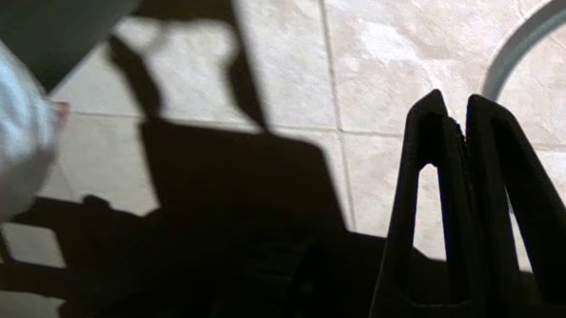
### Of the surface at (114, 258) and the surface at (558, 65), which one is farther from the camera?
The surface at (114, 258).

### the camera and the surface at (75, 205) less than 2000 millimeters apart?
Yes.

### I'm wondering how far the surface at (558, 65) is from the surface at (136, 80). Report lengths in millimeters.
361 millimeters.

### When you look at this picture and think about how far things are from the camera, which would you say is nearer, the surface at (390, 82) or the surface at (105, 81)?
The surface at (390, 82).

